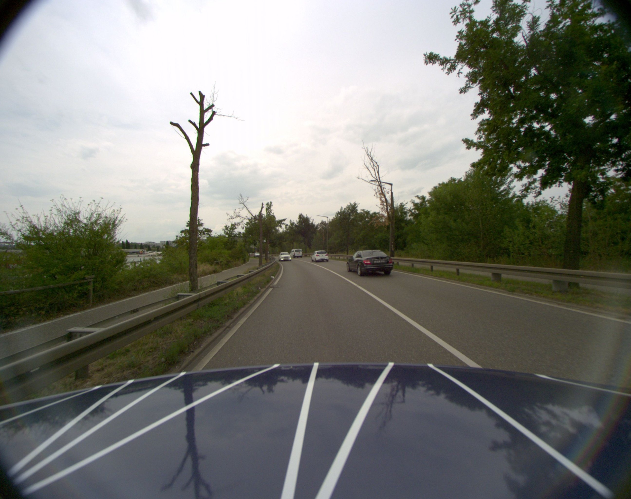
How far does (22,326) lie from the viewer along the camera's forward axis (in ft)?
14.6

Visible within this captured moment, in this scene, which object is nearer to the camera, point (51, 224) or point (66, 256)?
point (51, 224)

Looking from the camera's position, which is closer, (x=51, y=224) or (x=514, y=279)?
(x=51, y=224)

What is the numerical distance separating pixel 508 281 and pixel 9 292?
12.9 metres

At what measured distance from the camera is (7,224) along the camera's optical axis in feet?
16.5

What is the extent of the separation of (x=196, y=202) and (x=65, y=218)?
3627mm

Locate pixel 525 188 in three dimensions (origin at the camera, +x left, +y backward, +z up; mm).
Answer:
(-7193, -7617, 2180)

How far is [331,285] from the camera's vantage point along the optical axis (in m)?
12.2

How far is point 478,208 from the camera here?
16255 mm

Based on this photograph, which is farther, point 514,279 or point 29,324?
point 514,279

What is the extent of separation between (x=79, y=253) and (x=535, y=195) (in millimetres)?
13215

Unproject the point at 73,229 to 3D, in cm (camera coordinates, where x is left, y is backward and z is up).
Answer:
(596, -542, 54)

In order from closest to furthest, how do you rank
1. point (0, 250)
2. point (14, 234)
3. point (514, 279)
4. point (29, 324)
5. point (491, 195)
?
point (29, 324), point (0, 250), point (14, 234), point (514, 279), point (491, 195)

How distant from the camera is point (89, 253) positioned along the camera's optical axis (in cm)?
614

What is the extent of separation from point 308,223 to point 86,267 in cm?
4554

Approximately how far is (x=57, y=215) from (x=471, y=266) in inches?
828

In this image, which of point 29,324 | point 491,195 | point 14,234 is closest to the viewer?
point 29,324

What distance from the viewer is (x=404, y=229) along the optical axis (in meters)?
38.1

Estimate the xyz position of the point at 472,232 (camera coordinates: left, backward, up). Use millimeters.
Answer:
(-11047, -15669, 1389)

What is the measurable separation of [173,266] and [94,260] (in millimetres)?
4650

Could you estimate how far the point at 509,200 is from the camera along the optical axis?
50.4 ft

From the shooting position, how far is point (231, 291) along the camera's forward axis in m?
6.43

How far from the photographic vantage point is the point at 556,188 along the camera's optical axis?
7839mm
